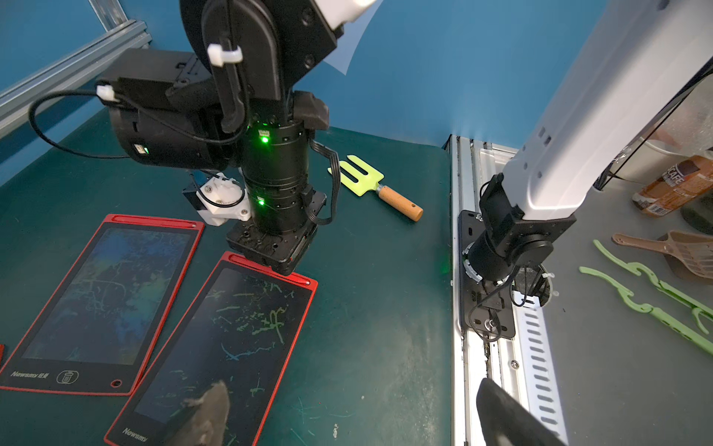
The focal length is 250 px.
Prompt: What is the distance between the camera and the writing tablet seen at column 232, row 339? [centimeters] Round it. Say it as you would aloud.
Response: thirty centimetres

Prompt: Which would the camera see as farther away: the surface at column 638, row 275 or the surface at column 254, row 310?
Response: the surface at column 638, row 275

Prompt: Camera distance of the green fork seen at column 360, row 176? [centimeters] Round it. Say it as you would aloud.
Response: forty-five centimetres

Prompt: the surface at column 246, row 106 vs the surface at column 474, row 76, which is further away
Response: the surface at column 474, row 76

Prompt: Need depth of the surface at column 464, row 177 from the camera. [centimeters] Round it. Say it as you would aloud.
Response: forty-seven centimetres

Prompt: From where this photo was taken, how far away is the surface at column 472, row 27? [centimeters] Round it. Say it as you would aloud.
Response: forty centimetres

